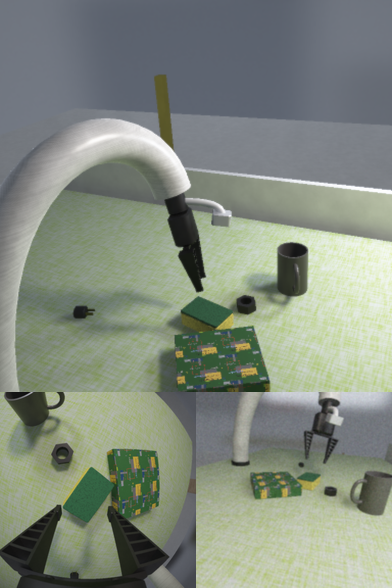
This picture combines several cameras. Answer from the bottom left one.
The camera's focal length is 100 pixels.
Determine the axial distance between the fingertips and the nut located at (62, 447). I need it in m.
0.09 m
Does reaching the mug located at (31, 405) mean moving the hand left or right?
left
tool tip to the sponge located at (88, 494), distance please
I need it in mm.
55 mm
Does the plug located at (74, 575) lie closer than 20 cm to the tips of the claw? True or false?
false
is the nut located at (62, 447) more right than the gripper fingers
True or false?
false
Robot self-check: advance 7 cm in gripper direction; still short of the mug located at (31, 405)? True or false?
false
